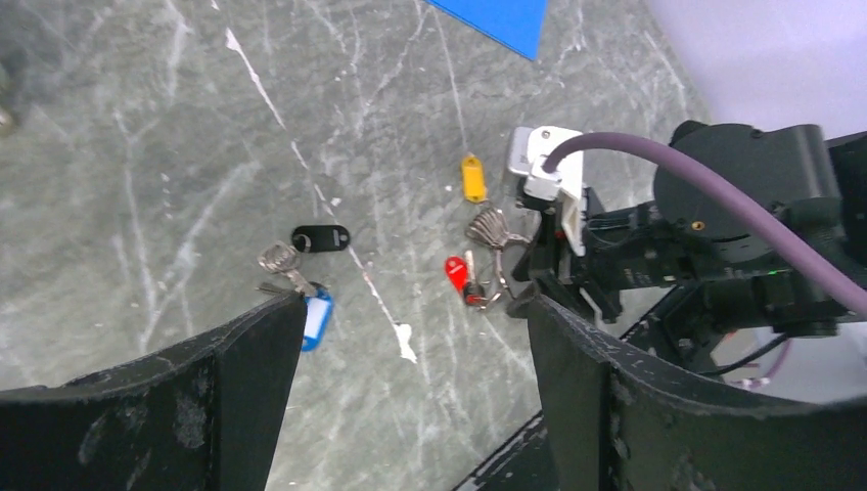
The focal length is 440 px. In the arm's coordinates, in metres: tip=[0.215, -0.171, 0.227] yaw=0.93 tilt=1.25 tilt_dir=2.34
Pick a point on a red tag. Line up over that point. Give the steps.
Red tag: pixel (456, 266)
Spot straight below the gripper: (303, 353)
Gap right in the image ≈ 0.128 m
Gap up in the image ≈ 0.084 m
Image right, in the arm's axes = (cos(yaw), sin(yaw)) = (cos(0.93), sin(0.93)) = (0.598, 0.802)
Image up, in the arm's axes = (-sin(yaw), cos(yaw)) = (-0.802, 0.598)
Move = gap right · image right + gap up · image up = 0.128 · (0.598, 0.802) + 0.084 · (-0.802, 0.598) = (0.009, 0.153) m
Target = tip + move = (0.215, -0.171) + (0.009, 0.153) = (0.224, -0.018) m
Length of the move = √(0.009² + 0.153²) = 0.153 m
Lined up to begin with (within 0.02 m)? 0.153 ≥ 0.02, so no
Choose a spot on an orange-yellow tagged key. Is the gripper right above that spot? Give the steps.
Orange-yellow tagged key: pixel (470, 164)
Spot straight below the gripper: (303, 353)
Gap right in the image ≈ 0.142 m
Gap up in the image ≈ 0.191 m
Image right, in the arm's axes = (cos(yaw), sin(yaw)) = (cos(0.93), sin(0.93)) = (0.598, 0.802)
Image up, in the arm's axes = (-sin(yaw), cos(yaw)) = (-0.802, 0.598)
Move = gap right · image right + gap up · image up = 0.142 · (0.598, 0.802) + 0.191 · (-0.802, 0.598) = (-0.068, 0.228) m
Target = tip + move = (0.215, -0.171) + (-0.068, 0.228) = (0.147, 0.057) m
Length of the move = √((-0.068)² + 0.228²) = 0.238 m
Lined up (within 0.02 m)? 0.238 ≥ 0.02, so no
